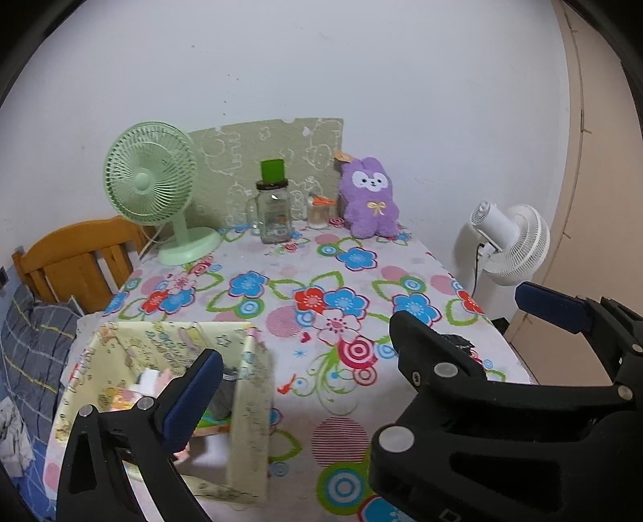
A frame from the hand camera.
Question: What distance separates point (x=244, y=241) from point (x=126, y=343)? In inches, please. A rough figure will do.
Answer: 16 in

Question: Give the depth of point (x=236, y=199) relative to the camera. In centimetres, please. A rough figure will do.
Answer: 61 cm

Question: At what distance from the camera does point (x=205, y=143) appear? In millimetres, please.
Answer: 509 mm

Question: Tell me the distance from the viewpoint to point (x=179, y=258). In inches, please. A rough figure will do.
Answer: 19 in

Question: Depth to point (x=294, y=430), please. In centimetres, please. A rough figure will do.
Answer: 22 cm

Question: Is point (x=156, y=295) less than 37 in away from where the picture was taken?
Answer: yep

